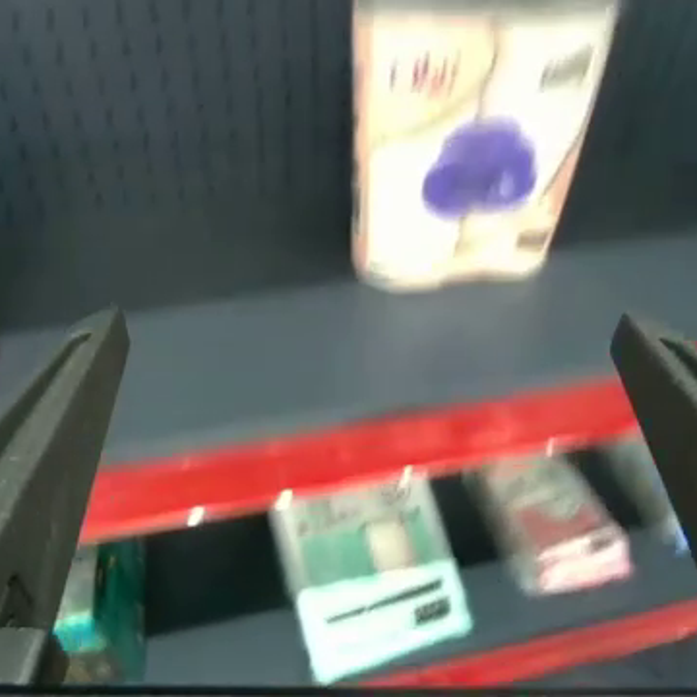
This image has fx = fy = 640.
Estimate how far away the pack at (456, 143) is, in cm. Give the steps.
Real size ≈ 14.9 cm
Endpoints: (357, 143), (580, 145)
Size in the image = √((580 - 357)² + (145 - 143)²) = 223 px
Depth = focal length · real size / size in the image = 640 · 14.9 / 223 = 42.8 cm
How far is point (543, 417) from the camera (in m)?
0.407
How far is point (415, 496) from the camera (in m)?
0.707
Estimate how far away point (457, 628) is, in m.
0.668
